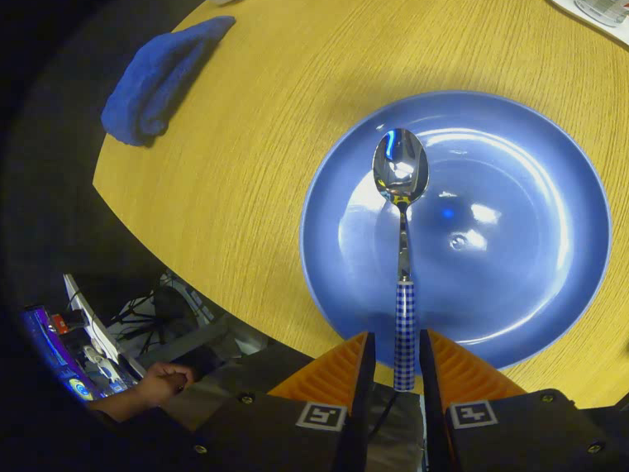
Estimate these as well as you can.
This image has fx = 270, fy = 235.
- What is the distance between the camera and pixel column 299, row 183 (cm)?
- 20.3 cm or so.
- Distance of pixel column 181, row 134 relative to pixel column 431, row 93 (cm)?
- Estimated: 26.2 cm.
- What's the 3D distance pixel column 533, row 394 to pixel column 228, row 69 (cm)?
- Roughly 36.6 cm.
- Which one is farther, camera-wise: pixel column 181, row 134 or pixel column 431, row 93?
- Probably pixel column 181, row 134.
